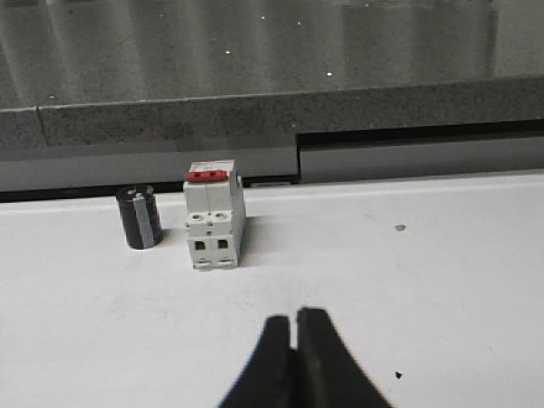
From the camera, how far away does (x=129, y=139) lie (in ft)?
1.828

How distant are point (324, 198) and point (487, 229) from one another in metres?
0.146

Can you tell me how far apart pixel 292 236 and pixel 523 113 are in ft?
0.740

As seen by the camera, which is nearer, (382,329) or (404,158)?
(382,329)

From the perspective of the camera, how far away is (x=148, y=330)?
16.18 inches

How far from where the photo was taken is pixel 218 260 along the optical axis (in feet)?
1.522

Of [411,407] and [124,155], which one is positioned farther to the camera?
[124,155]

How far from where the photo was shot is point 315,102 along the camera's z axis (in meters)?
0.526

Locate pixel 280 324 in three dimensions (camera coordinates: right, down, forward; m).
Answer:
(0.002, 0.023, 0.116)

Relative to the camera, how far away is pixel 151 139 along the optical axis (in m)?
0.555

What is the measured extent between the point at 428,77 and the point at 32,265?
0.367 meters

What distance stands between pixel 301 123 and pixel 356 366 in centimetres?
45.8

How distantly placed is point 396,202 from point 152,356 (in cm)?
25.5

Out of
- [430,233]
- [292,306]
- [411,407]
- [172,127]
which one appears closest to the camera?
[411,407]

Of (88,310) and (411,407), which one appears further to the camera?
(88,310)

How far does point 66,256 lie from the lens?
50.5cm

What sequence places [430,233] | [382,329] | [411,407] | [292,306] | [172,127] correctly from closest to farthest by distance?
1. [411,407]
2. [382,329]
3. [292,306]
4. [430,233]
5. [172,127]

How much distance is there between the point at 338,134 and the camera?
1.939 ft

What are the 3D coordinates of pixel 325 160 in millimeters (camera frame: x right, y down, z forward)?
(51, -42, 578)

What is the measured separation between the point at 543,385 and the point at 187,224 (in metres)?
0.255

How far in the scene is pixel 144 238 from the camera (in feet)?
1.640

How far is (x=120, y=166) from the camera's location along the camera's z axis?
59.0 centimetres

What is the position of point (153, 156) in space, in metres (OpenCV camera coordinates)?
(-0.112, -0.045, 0.581)
